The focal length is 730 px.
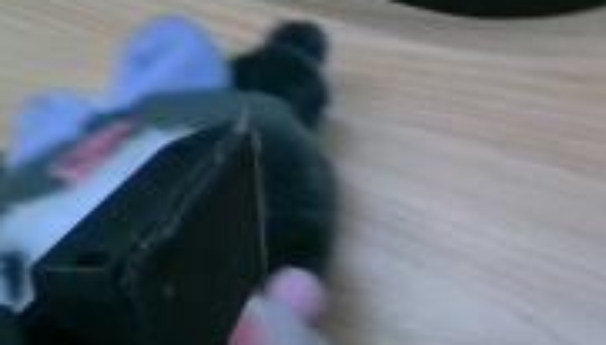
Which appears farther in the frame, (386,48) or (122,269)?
(386,48)

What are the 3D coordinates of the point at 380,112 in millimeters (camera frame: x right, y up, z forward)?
(22, 17, 201)

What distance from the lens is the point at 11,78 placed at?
0.783 ft

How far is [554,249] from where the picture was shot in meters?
0.16

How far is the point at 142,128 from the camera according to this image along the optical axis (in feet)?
0.47

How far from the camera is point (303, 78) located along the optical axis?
17.5 cm

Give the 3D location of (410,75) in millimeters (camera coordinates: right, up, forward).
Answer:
(31, 28, 209)

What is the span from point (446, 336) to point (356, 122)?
6.8 cm

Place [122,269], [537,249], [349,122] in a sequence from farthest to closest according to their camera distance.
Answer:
[349,122] → [537,249] → [122,269]

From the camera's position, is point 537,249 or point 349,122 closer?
point 537,249

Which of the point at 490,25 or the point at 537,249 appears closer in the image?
the point at 537,249

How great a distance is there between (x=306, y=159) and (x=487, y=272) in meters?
0.05

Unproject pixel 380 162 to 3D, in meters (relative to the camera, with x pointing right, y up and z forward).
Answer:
(0.021, 0.003, 0.191)

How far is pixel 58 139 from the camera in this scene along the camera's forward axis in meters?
0.15

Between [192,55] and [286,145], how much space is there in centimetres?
4.1

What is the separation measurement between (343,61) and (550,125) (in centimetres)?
6.5

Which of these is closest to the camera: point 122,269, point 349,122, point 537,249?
point 122,269

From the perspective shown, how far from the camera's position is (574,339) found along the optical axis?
0.492 ft

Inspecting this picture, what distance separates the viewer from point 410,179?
0.608ft

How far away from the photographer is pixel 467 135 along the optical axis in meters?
0.19

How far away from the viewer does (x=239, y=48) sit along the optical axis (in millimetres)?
229

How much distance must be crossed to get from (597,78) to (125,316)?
6.44 inches
